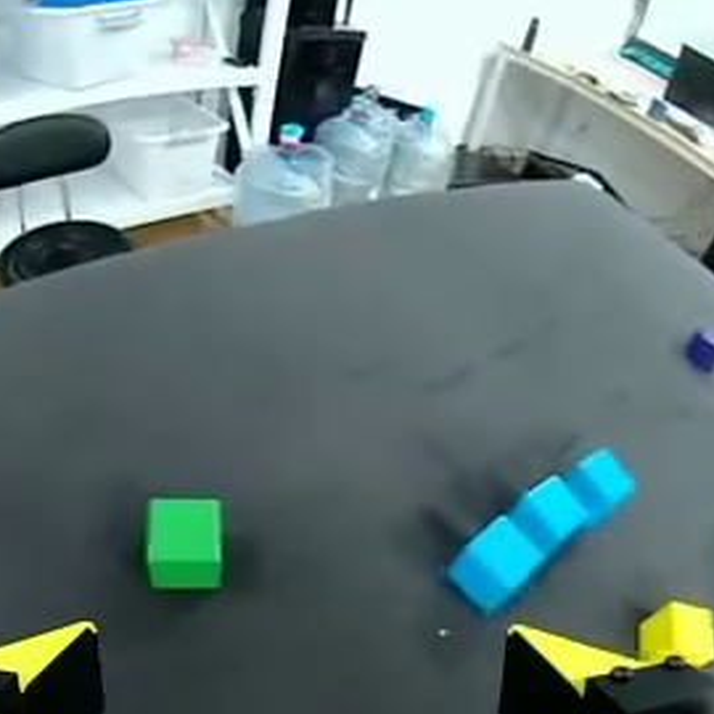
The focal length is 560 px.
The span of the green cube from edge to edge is 1.3 inches.
